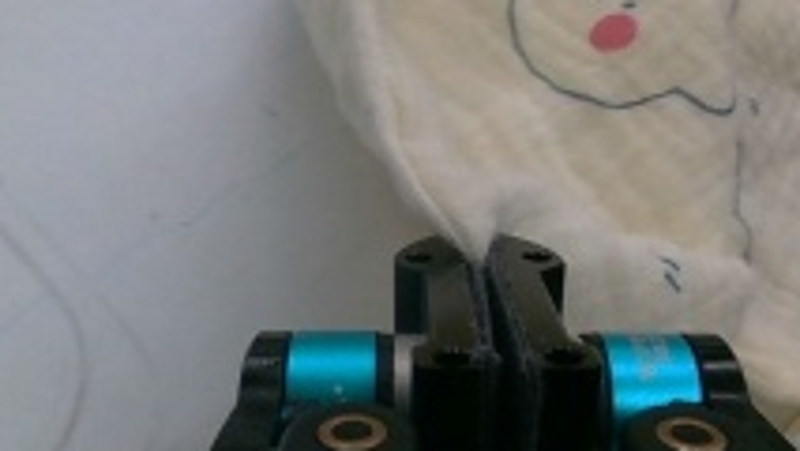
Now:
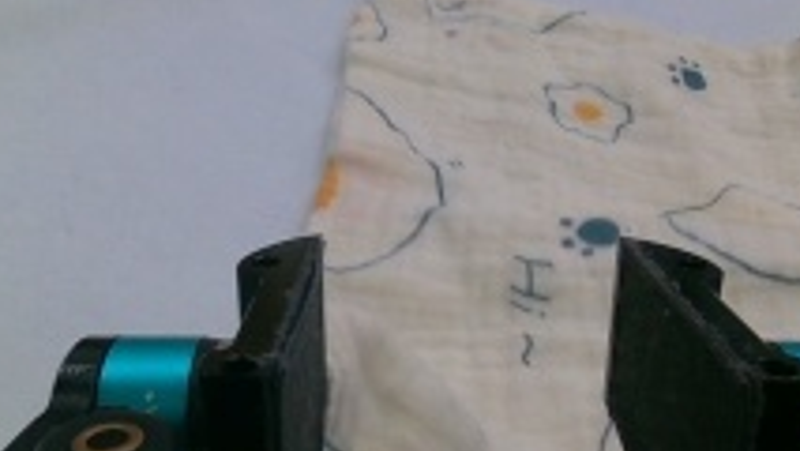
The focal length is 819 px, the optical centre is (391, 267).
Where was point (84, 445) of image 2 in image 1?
on the gripper
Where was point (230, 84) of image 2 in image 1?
out of view
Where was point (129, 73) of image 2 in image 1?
out of view
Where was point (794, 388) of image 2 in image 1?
on the gripper
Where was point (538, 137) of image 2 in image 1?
[201, 141]
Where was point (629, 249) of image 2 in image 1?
on the gripper
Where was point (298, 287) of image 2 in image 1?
on the gripper
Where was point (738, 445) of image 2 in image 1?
on the gripper
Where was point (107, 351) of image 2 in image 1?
on the gripper
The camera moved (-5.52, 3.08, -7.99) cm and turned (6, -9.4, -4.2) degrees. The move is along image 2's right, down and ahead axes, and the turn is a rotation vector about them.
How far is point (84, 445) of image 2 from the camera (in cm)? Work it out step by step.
In image 1: it moves with the camera, so can't triangulate
Depth ≈ 6.8 cm
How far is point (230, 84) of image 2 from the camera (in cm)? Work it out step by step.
In image 1: out of view, so can't triangulate
Depth ≈ 24.9 cm
